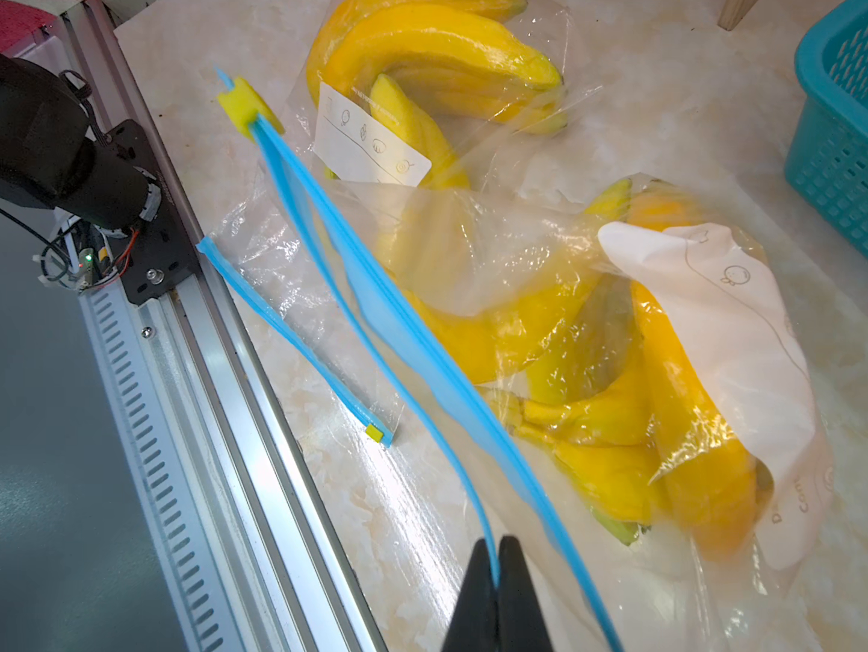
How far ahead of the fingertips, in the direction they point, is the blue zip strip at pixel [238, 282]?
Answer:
28.4 centimeters
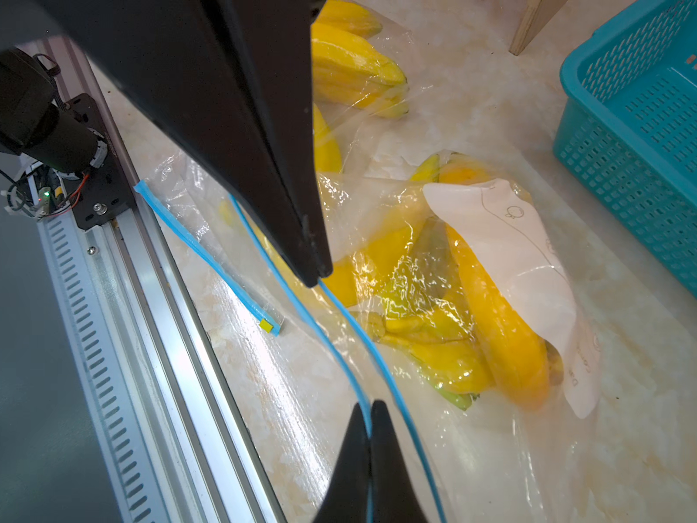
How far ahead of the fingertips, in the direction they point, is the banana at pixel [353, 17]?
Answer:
32.5 centimeters
